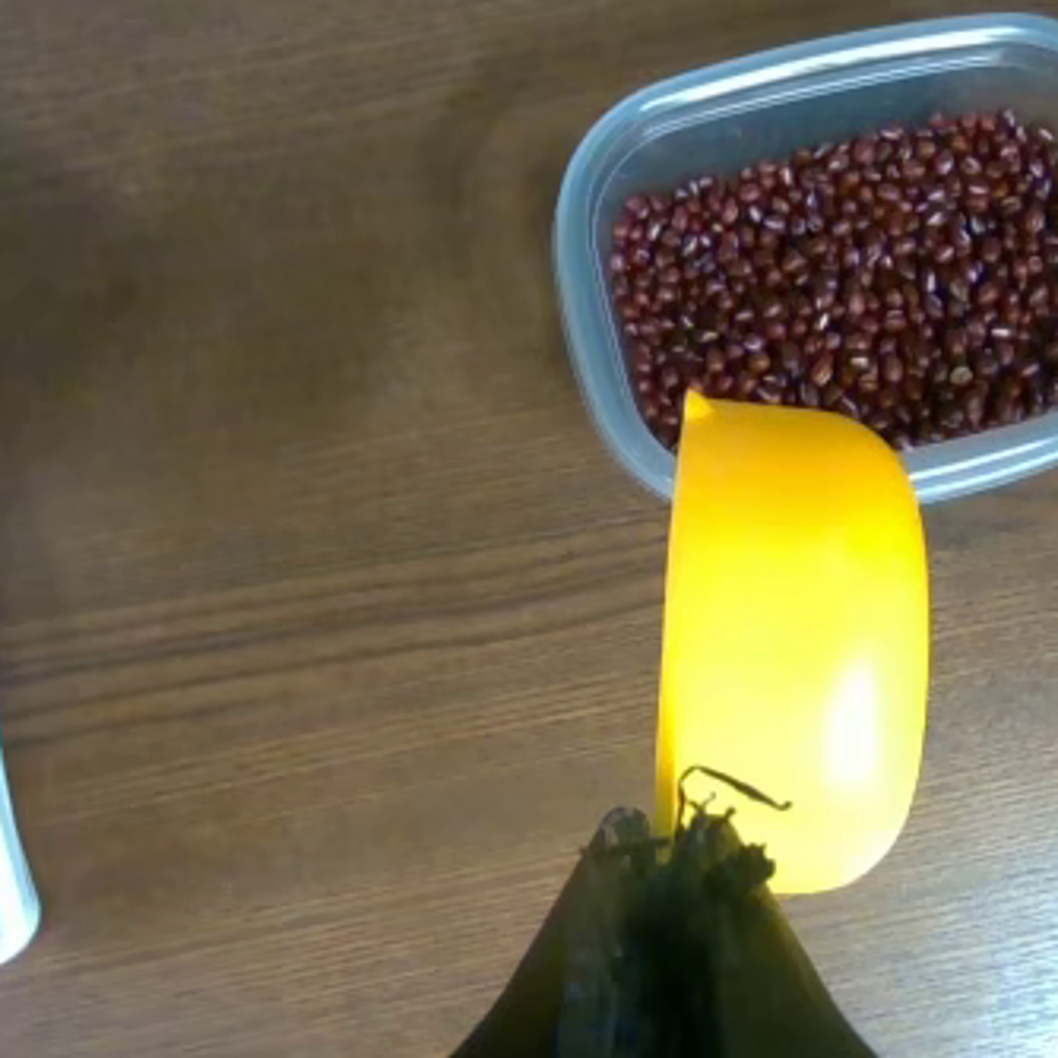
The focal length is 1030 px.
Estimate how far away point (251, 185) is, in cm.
33.5
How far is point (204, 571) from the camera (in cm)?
31.8
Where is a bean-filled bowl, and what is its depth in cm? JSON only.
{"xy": [872, 232], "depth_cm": 29.3}
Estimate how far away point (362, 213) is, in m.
0.335
